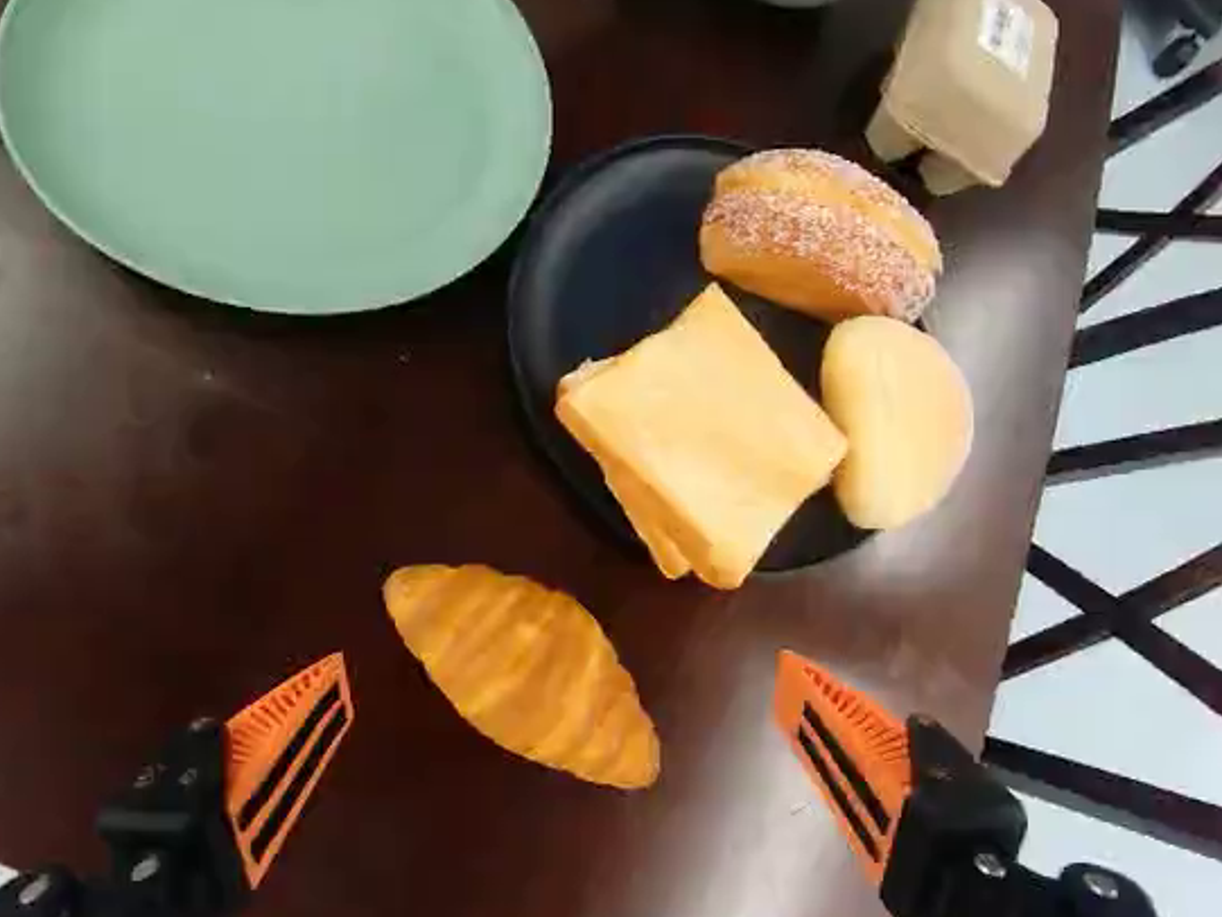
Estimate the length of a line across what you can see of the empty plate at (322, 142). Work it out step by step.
Actual span ≈ 24.2 cm
Endpoints: (3, 142), (550, 142)
Span in pixels = 550 - 3 = 547 px
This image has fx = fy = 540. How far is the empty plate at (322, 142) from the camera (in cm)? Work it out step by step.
Depth = focal length × actual span / span in pixels = 540 × 24.2 / 547 = 23.9 cm
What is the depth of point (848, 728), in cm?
13.5
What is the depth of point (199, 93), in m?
0.250
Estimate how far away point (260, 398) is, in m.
0.249
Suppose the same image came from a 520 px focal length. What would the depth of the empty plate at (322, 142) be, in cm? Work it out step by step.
Depth = focal length × actual span / span in pixels = 520 × 24.2 / 547 = 23.0 cm
